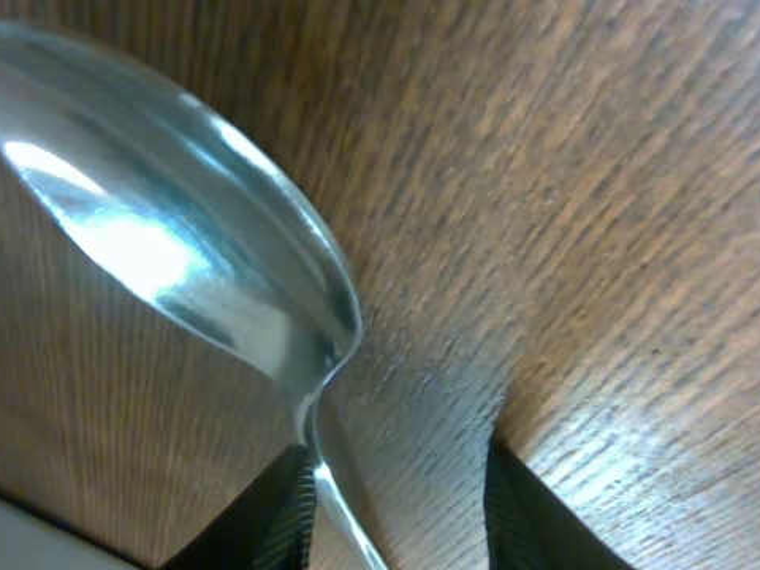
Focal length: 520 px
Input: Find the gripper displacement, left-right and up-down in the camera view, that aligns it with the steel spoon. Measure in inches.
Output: 0.9 in to the left and 1.8 in up in the gripper's own frame.
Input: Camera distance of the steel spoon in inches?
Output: Close to 2.9 in.
